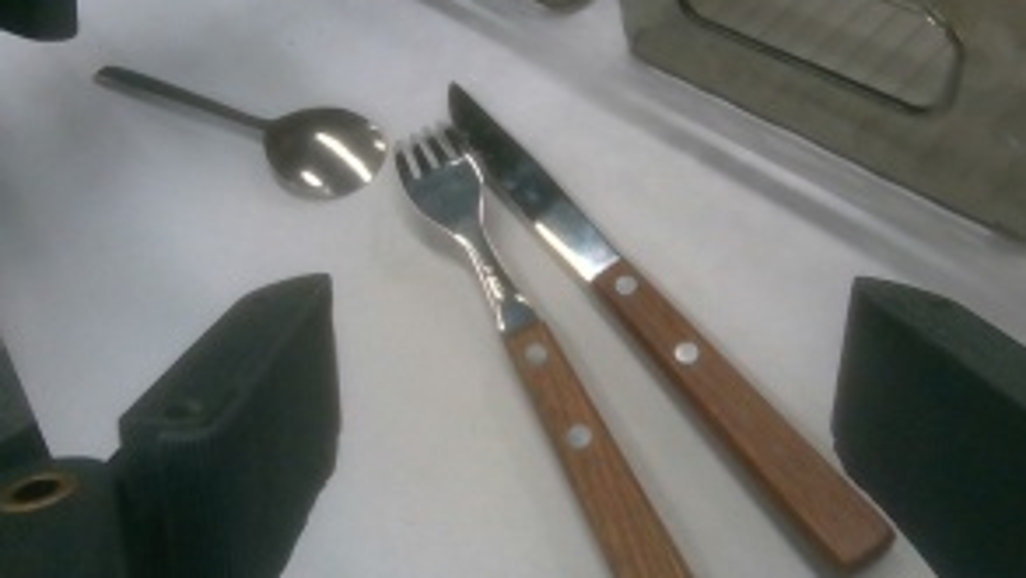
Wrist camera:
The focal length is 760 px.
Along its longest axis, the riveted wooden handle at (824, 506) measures 10 cm.
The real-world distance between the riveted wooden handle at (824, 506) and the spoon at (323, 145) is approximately 21 cm.
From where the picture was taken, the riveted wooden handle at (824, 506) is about 17 cm away.
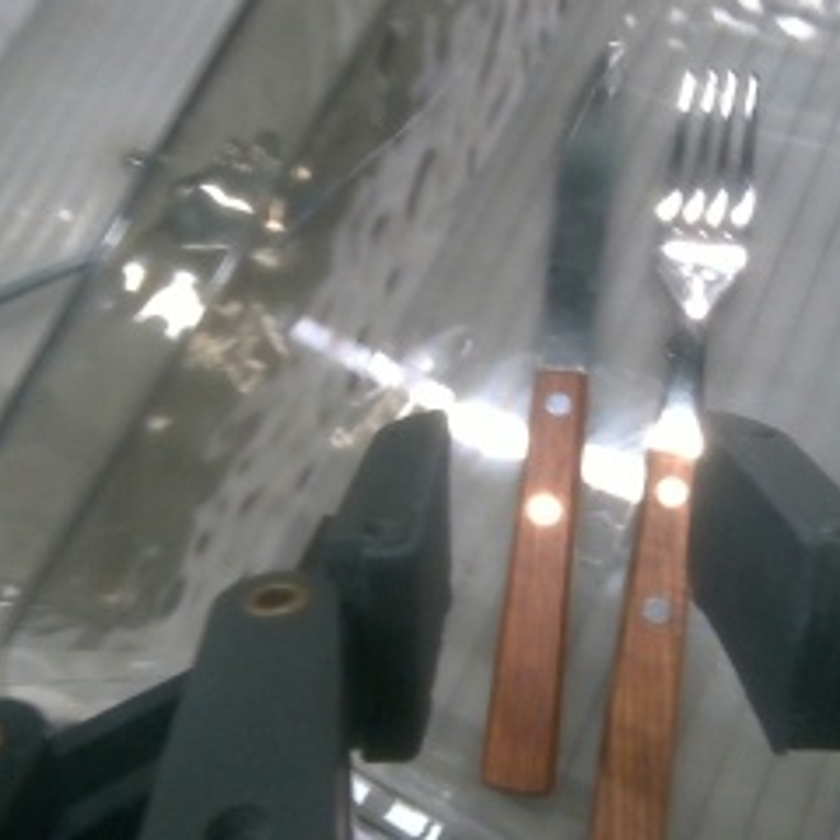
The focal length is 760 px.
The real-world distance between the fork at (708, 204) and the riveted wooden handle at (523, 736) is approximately 15 cm.
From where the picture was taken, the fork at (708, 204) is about 21 cm away.
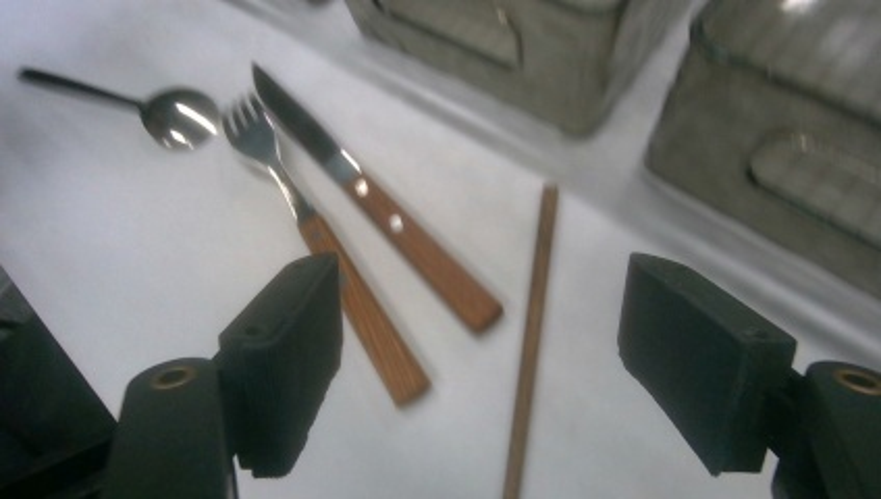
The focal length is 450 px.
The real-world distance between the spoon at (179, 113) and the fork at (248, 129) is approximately 7 cm.
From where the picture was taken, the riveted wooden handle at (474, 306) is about 19 cm away.
